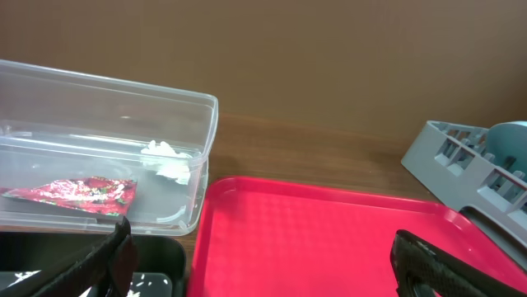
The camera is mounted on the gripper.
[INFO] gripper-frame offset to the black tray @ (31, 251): 19.7 centimetres left / 10.4 centimetres down / 9.2 centimetres forward
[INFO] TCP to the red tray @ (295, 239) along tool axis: 17.3 centimetres
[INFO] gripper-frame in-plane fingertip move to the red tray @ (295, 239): 3.8 centimetres right / 17.0 centimetres down
